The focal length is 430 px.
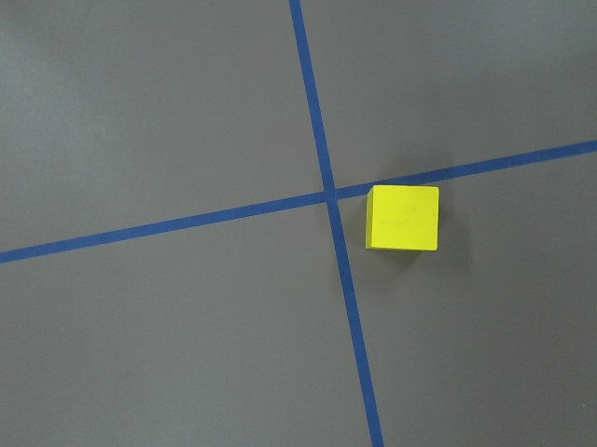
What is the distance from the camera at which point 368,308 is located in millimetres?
382

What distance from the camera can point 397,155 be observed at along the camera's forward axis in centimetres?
38.8

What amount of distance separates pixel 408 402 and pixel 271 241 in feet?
0.605

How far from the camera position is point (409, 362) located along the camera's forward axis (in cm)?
37.8

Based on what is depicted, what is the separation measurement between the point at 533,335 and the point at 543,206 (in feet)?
0.372

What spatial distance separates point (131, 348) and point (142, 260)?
80mm

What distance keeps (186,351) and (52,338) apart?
12.4 centimetres

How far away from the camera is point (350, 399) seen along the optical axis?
1.242ft

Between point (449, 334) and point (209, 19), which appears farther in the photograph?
point (209, 19)

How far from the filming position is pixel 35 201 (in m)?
0.402

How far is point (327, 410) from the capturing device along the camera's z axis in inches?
14.92

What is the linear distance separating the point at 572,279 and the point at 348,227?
7.85 inches

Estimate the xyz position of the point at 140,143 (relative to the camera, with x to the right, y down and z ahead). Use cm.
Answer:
(-14.6, -7.5, 40.0)

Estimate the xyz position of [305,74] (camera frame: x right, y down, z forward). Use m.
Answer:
(0.006, -0.138, 0.396)

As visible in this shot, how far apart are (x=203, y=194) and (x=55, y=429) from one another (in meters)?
0.252

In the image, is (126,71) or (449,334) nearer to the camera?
(449,334)

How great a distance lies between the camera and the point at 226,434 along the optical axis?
0.382 meters

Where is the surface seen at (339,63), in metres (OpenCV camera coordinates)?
(0.037, -0.148, 0.395)

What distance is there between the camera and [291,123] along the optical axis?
0.394m

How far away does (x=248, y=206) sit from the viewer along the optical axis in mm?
391
